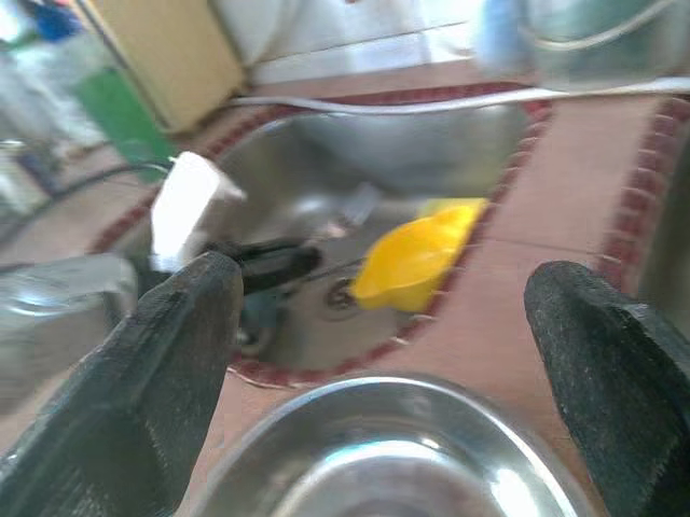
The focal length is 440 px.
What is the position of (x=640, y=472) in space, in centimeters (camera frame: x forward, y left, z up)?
(6.5, -4.4, -3.3)

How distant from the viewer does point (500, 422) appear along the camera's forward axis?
0.155m

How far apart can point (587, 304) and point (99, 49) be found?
1.874 ft

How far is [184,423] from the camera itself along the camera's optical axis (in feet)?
0.229

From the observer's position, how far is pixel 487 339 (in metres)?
0.213

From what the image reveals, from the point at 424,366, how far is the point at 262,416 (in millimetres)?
81

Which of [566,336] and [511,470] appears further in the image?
[511,470]

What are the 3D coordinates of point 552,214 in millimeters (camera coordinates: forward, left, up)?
(259, -124, 23)

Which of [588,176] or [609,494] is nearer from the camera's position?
[609,494]

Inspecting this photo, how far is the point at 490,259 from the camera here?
25.1 cm

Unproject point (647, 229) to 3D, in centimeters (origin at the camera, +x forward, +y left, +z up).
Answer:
(23.6, -16.5, 1.3)

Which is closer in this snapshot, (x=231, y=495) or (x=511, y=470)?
(x=511, y=470)

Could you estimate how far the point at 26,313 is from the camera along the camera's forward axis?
9.17 inches

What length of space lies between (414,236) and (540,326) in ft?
1.204

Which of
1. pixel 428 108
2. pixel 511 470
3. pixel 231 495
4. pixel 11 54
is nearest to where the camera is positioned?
pixel 511 470

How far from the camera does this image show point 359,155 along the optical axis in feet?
1.805

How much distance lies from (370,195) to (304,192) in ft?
0.348

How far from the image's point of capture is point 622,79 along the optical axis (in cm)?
30.8

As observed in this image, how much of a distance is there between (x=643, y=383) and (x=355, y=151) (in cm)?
51.0

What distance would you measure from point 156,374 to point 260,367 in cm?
20.5

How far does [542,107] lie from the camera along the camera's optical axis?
0.352m

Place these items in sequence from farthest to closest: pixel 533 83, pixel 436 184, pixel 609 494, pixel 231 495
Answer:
pixel 436 184 > pixel 533 83 > pixel 231 495 > pixel 609 494

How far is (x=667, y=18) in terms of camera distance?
28.1 centimetres
